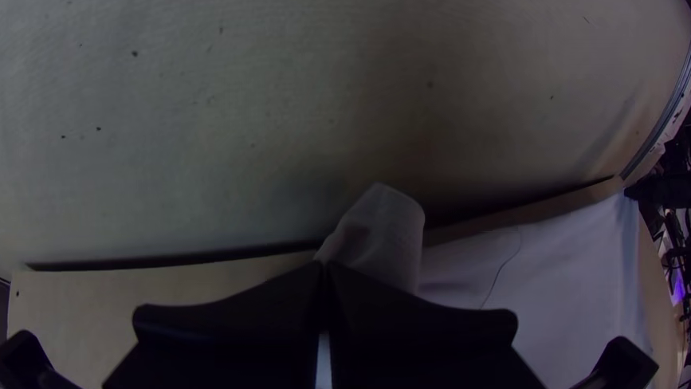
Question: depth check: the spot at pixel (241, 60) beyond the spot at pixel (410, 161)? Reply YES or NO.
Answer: NO.

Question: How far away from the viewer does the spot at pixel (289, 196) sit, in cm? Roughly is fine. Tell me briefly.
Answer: Around 20 cm.

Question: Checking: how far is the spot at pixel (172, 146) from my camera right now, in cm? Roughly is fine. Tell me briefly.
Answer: Close to 14 cm.

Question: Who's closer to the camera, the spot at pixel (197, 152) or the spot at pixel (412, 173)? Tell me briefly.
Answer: The spot at pixel (197, 152), I think.

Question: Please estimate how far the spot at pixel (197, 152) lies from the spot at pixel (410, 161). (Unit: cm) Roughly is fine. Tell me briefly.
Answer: Just about 15 cm.

